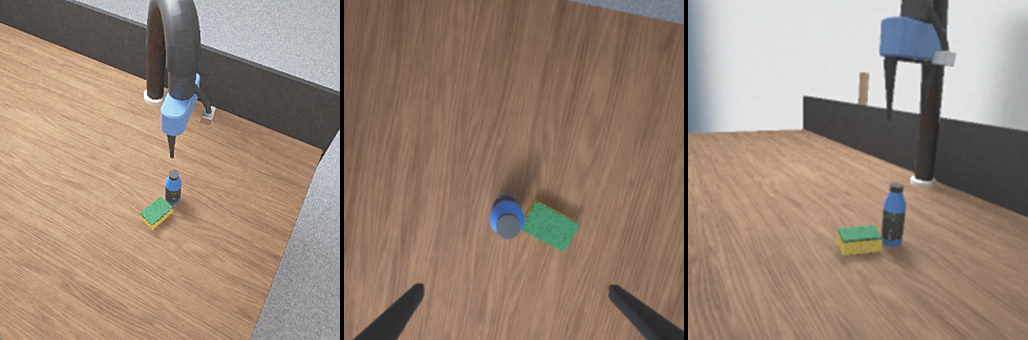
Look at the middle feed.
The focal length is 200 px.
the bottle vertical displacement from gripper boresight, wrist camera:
up by 2 mm
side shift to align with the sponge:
right by 77 mm
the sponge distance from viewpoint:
349 mm
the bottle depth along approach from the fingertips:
141 mm
